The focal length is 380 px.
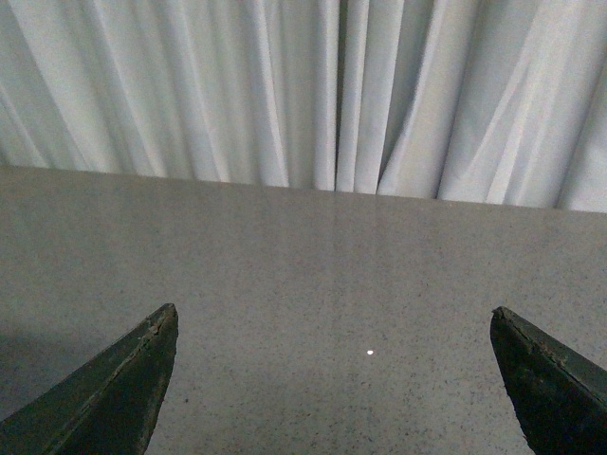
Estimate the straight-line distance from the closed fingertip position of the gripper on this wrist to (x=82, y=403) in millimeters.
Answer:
59

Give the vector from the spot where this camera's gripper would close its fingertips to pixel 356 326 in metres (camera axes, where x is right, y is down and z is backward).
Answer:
(0.049, 0.080, -0.309)

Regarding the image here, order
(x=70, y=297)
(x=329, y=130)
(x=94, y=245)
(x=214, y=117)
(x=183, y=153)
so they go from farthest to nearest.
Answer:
(x=183, y=153)
(x=214, y=117)
(x=329, y=130)
(x=94, y=245)
(x=70, y=297)

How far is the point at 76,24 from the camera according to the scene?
2.085 ft

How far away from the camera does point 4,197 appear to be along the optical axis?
69.6 cm

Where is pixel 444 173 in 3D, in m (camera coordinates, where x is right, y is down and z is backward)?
(0.228, -0.095, -0.613)

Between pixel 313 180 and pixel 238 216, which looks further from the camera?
pixel 313 180

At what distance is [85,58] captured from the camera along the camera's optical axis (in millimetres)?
669

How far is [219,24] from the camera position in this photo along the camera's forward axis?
589 mm

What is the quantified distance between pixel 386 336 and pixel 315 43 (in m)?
0.422

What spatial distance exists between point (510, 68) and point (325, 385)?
0.451m

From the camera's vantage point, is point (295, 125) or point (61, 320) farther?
point (295, 125)

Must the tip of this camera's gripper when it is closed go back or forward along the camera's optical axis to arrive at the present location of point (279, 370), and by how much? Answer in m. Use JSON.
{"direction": "forward", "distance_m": 0.264}

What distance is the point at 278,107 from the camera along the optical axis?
63.0cm

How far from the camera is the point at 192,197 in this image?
684 mm

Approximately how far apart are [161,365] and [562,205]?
0.690 meters

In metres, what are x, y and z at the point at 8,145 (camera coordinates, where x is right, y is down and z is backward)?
(-0.638, -0.187, -0.807)

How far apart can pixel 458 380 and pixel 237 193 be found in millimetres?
480

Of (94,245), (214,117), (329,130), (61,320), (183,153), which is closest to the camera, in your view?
(61,320)

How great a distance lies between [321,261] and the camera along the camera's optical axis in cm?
51.2

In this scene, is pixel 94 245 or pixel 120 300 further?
pixel 94 245

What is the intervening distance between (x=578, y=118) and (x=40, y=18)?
861 millimetres

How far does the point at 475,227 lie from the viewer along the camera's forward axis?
1.876 feet

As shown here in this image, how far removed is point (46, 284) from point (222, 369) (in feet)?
0.932

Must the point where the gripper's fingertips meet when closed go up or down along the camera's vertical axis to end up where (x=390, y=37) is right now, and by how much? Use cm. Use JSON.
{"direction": "up", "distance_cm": 28.3}

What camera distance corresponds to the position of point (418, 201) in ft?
2.131

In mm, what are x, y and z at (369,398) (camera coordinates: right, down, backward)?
(59, 149, -336)
